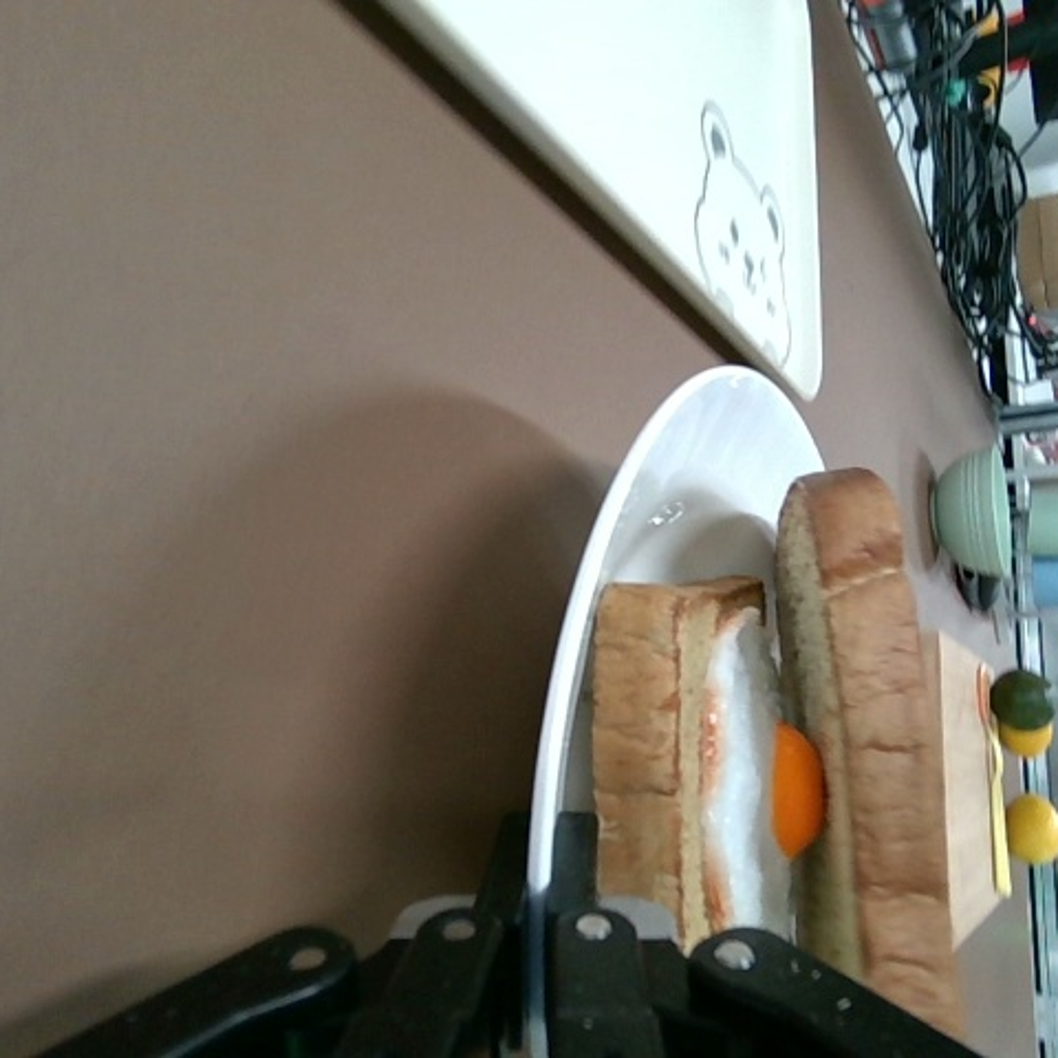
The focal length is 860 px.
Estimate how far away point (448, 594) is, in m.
0.203
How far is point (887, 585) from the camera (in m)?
0.189
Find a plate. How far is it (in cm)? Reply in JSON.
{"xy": [693, 501], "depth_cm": 23.4}
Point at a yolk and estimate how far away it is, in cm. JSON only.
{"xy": [801, 792], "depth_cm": 20.0}
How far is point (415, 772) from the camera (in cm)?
18.9
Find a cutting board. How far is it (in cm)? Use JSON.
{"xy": [953, 666], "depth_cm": 72.8}
